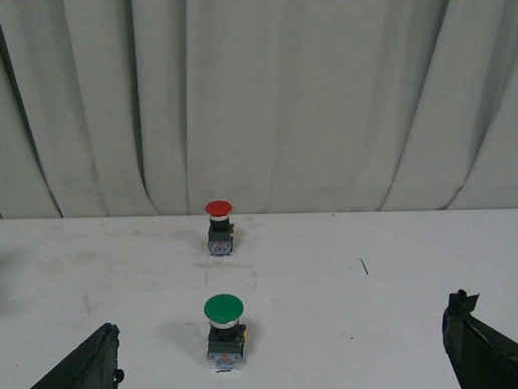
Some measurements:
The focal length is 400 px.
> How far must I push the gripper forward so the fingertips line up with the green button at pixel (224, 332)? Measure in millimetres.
213
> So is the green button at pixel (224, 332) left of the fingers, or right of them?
left
